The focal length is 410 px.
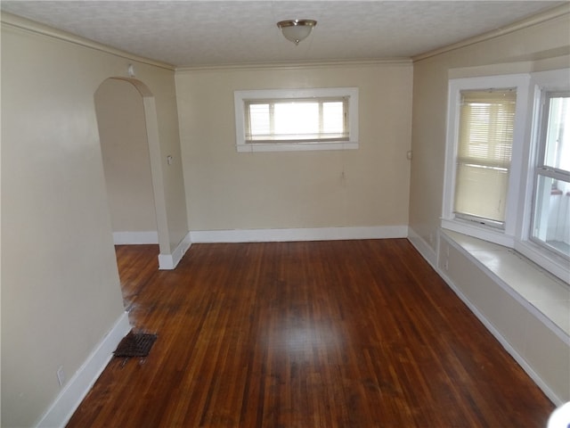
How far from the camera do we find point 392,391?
8.92 ft

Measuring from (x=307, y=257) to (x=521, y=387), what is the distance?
285 cm

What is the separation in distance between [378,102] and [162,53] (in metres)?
2.81

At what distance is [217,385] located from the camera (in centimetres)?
284

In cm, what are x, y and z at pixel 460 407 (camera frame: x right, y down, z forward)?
(110, 121, 255)

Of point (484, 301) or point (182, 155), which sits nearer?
point (484, 301)

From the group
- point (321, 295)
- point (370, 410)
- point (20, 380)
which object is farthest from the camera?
point (321, 295)

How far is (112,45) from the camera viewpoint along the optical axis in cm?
314

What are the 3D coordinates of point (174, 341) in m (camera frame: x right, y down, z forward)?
(-0.92, 1.06, 3.39)

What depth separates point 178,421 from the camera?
2529mm

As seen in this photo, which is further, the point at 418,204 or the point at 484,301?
the point at 418,204

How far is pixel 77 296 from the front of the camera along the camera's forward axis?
2766 mm

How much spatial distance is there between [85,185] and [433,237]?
365cm

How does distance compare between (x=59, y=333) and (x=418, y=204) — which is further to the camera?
(x=418, y=204)

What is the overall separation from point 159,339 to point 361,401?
1.75m

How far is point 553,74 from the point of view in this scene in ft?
9.82

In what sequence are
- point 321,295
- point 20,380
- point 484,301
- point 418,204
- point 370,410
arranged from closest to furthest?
1. point 20,380
2. point 370,410
3. point 484,301
4. point 321,295
5. point 418,204

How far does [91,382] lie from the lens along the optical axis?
289cm

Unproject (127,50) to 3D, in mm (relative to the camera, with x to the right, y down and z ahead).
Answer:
(-1333, -1386, 3459)

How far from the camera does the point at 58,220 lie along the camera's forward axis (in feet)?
8.36

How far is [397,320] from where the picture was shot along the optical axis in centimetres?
360

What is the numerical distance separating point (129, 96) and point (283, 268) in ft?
9.86

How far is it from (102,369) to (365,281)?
8.73 ft
